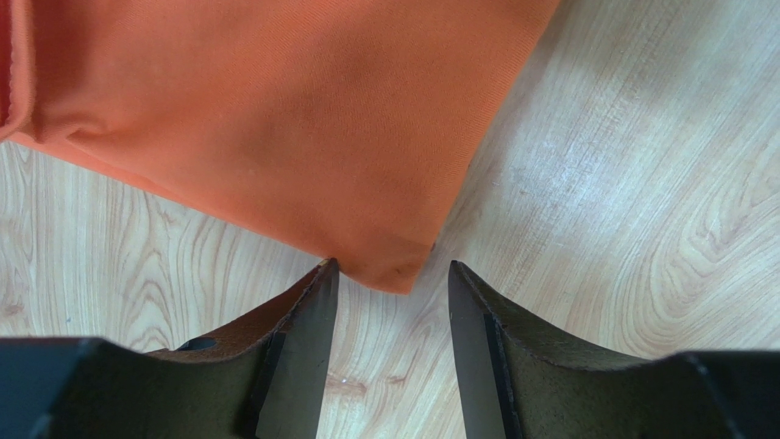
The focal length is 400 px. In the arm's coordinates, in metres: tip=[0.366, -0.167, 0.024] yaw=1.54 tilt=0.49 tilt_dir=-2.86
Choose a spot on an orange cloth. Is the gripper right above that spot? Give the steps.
Orange cloth: at (294, 113)
Going straight down, the gripper lands at: (397, 263)
Gap right in the image ≈ -0.035 m
Gap up in the image ≈ 0.057 m
Image right, in the arm's axes = (cos(yaw), sin(yaw)) = (cos(1.54), sin(1.54)) = (0.031, 1.000)
Image up, in the arm's axes = (-sin(yaw), cos(yaw)) = (-1.000, 0.031)
Move = gap right * image right + gap up * image up = -0.035 * (0.031, 1.000) + 0.057 * (-1.000, 0.031) = (-0.058, -0.033) m
New position = tip + move = (0.366, -0.167) + (-0.058, -0.033) = (0.308, -0.200) m
Distance to move = sqrt((-0.058)^2 + (-0.033)^2) = 0.067 m
Lined up (within 0.02 m)? 0.067 >= 0.02, so no
